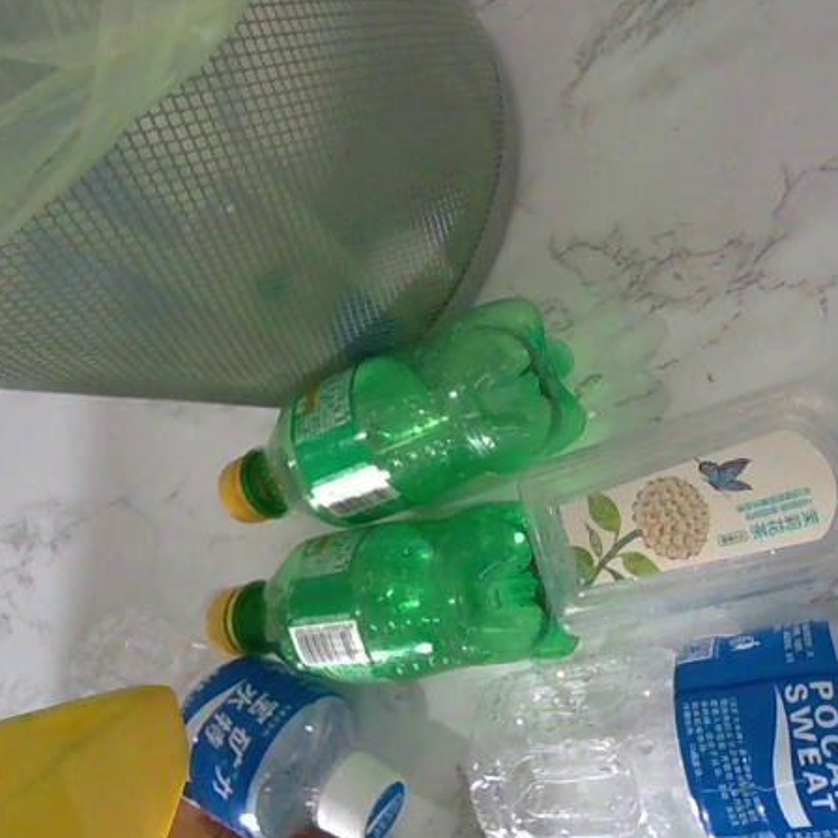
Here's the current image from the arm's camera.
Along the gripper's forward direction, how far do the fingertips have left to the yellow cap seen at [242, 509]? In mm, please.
204 mm.

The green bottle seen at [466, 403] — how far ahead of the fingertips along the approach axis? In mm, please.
167 mm.

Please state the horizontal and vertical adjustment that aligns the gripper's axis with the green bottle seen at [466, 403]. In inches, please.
Left 0.7 in / down 0.8 in.

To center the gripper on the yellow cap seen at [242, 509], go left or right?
Left.

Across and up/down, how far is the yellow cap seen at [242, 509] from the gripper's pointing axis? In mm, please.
Left 119 mm / down 84 mm.

